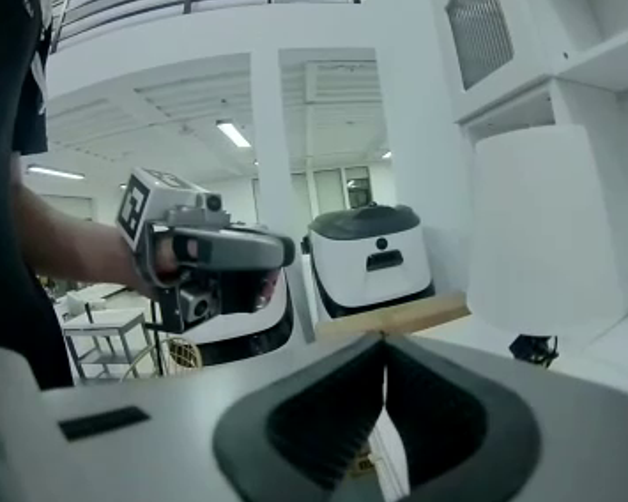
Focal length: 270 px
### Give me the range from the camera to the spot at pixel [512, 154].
169 millimetres.

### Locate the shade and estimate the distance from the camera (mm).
[545, 228], 155 millimetres

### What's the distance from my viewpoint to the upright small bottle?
Upright small bottle not visible.

